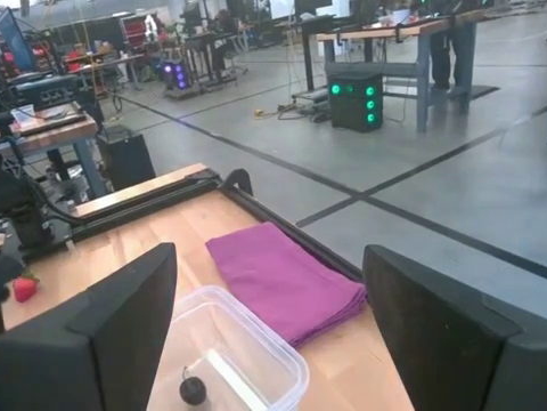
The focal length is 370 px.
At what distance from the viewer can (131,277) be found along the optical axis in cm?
7.8

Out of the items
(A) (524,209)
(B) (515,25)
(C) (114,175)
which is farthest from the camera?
(B) (515,25)

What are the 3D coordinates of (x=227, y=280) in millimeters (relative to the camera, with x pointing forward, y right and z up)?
(500, -64, -101)

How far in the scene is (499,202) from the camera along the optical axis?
7.101 ft

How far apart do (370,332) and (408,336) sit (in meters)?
0.340

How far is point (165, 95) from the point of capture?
5.853 m

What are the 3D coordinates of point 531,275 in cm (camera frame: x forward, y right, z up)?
(164.7, 107.7, -29.4)

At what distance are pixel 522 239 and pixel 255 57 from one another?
193.83 inches

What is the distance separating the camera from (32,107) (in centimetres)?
213.7

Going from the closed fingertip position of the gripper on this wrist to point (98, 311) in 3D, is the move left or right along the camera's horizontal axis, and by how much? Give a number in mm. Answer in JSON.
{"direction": "left", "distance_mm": 32}

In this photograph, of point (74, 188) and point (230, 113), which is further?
point (230, 113)

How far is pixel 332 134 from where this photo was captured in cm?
354.3

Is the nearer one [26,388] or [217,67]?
[26,388]

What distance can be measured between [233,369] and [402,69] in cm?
326.5

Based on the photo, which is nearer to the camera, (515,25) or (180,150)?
(180,150)

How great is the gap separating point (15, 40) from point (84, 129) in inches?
71.76

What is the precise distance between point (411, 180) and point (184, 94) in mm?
4280

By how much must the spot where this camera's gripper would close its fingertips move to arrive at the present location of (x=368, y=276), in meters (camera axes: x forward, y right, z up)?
(-0.001, 0.027, -0.003)

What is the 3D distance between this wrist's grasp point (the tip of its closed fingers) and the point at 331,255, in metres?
0.397

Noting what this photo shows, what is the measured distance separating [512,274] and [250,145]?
2.501 metres

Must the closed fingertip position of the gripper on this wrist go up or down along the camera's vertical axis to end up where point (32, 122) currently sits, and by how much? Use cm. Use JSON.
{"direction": "up", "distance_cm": 47.4}

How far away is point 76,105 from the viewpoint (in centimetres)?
225.2

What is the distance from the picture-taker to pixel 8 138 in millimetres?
1652

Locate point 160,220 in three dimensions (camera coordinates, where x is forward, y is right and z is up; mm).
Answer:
(697, -220, -30)

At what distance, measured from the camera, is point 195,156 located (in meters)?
3.575

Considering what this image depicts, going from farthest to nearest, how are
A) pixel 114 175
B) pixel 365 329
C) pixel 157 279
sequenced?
pixel 114 175, pixel 365 329, pixel 157 279

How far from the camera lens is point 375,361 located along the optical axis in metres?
0.372
